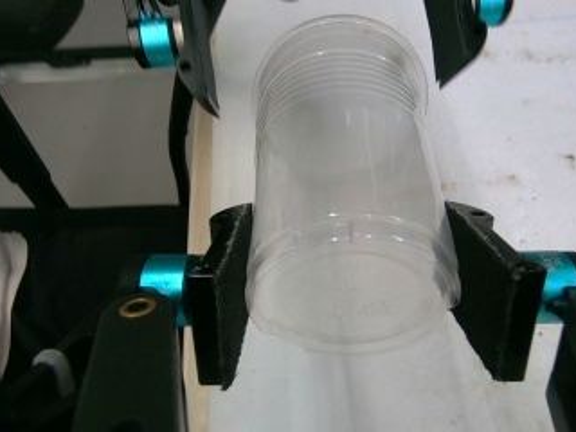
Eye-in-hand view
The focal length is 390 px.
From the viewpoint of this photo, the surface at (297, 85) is 116 mm away.
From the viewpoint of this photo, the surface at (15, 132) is 464 mm away.
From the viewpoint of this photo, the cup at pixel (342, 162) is 87 mm away.
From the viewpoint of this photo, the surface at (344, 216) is 78 mm away.
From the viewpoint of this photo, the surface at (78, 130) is 1247 mm away.
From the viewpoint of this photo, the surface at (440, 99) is 312 mm away.
